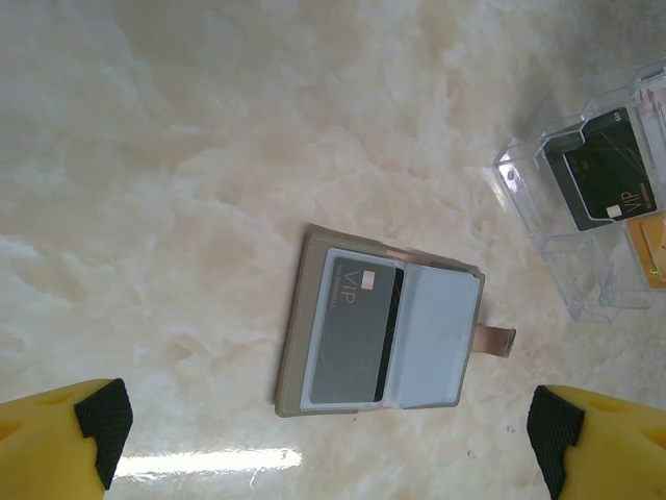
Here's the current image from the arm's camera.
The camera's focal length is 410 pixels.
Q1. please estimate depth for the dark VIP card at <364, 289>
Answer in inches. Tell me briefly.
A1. It's about 9.8 inches away.

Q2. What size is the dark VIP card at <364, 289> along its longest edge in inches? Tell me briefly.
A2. It's about 3.3 inches long.

